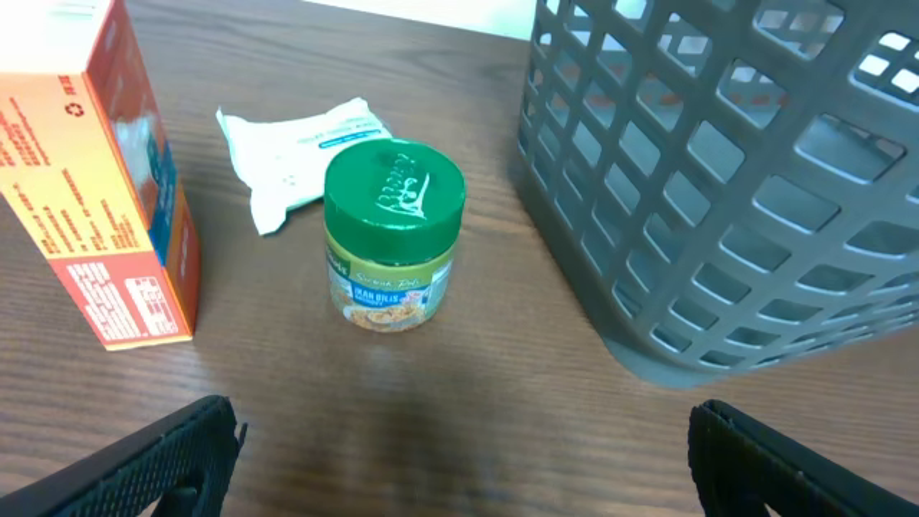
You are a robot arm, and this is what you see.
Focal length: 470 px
Input: For alignment with the box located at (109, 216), how should the TCP move across and up or down in its own frame?
[a] left: 13.0cm, up: 1.2cm [b] right: 13.0cm, up: 1.2cm
Output: a
Input: is it lined up with the jar within 2cm or not
[a] No [b] Yes
Output: a
Input: how much further does the gripper need to advance to be level with the jar
[a] 19.5cm [b] 11.2cm
Output: b
Input: What's the distance from my viewpoint to the box?
[a] 37.3cm [b] 17.1cm [c] 55.1cm [d] 25.2cm
Output: b
